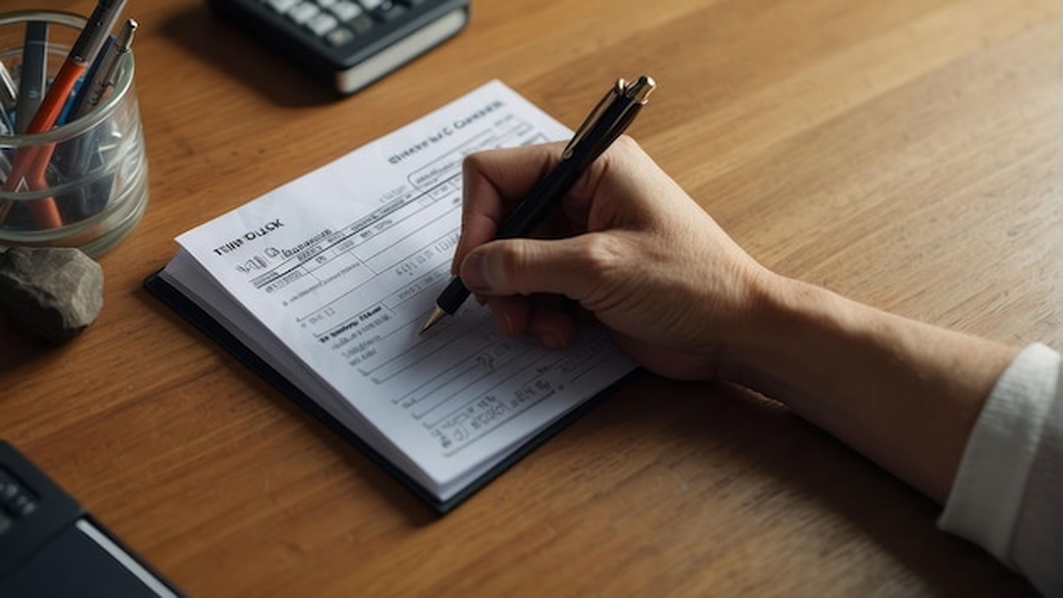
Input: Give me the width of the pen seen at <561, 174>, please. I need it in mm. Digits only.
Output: 9
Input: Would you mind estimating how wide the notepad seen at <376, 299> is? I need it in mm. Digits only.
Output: 157
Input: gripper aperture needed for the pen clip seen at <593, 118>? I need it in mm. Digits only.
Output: 4
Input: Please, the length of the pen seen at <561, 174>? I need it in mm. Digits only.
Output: 141
